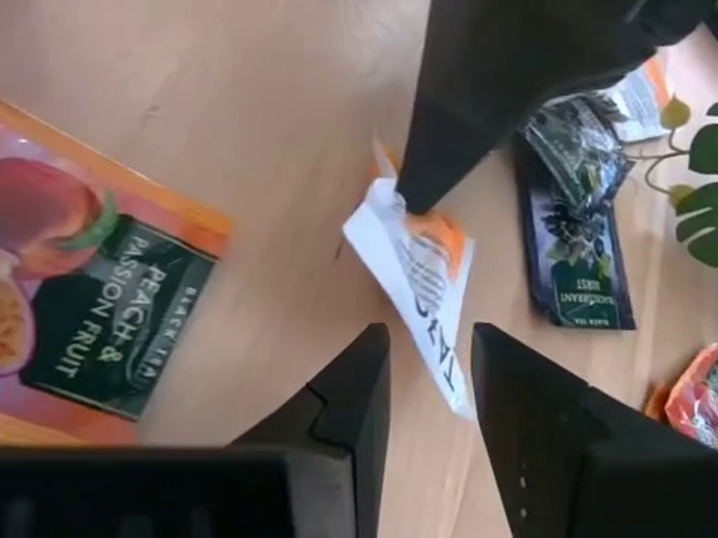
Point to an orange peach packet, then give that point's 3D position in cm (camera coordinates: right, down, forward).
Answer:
(50, 284), at (-6.6, 0.3, 10.5)

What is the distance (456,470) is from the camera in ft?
0.514

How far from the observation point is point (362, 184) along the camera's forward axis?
0.522 ft

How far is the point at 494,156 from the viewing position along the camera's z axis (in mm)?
197

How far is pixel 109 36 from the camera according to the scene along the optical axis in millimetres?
125

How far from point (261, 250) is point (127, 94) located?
52 millimetres

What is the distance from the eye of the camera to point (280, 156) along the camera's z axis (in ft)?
0.475

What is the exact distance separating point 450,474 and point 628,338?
4.90 inches

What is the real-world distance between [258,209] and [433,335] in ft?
0.214

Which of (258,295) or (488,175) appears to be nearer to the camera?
(258,295)

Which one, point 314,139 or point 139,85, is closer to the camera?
point 139,85

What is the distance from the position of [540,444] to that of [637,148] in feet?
0.816

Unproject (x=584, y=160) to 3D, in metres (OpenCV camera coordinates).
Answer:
(0.102, -0.049, 0.214)

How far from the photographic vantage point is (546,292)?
194 mm

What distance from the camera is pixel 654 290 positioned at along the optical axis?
24.4cm

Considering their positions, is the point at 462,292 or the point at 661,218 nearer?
the point at 462,292

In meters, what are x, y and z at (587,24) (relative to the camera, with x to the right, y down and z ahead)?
(0.053, -0.057, 0.110)

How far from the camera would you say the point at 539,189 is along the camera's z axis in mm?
203
